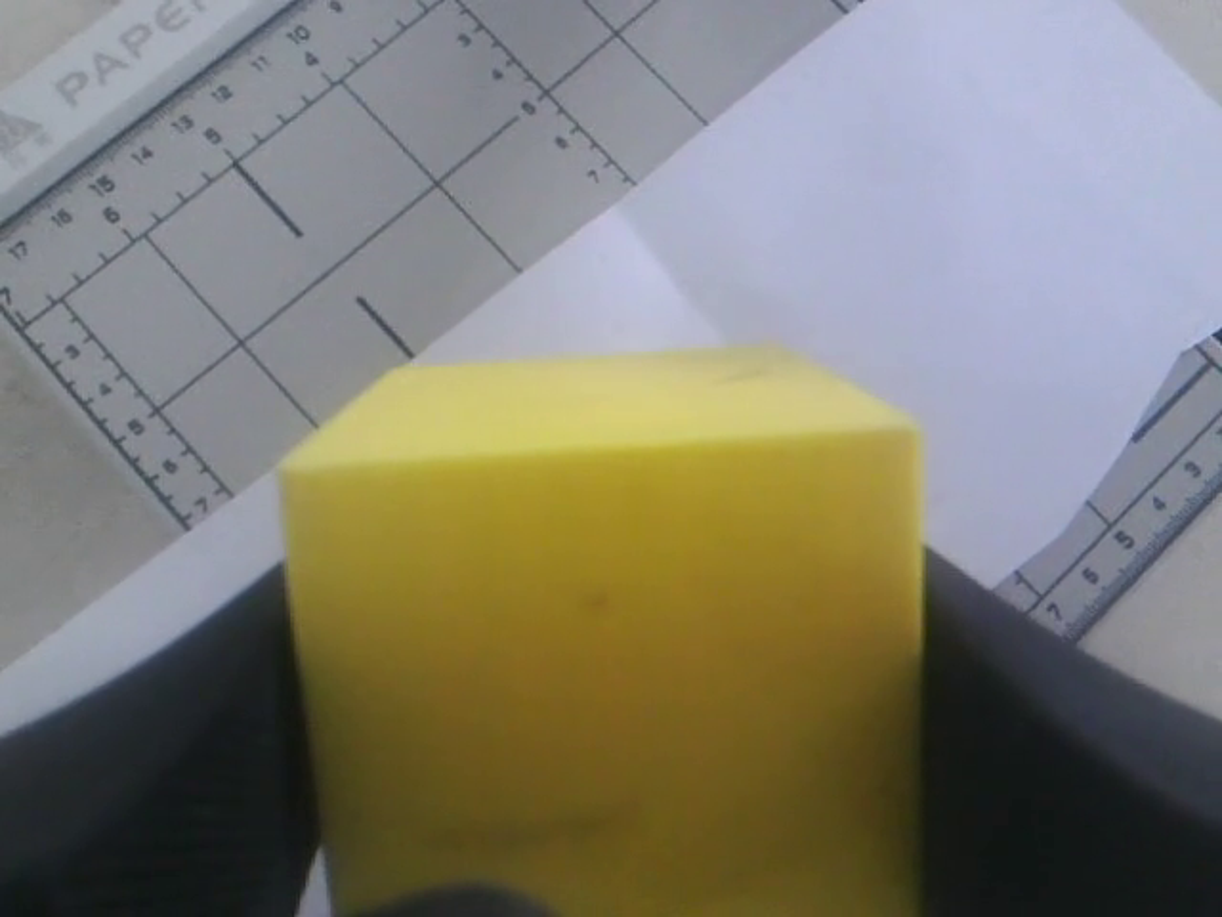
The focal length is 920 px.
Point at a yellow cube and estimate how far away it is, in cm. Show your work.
Position in the image: (604, 593)
Edge pixels: (294, 632), (919, 632)
Size in pixels = 919 - 294 = 625 px
Real size ≈ 6.2 cm
Depth = focal length * real size / size in pixels = 920 * 6.2 / 625 = 9.1 cm
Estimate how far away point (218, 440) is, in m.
0.182
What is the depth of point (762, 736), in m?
0.092
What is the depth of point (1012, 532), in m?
0.183
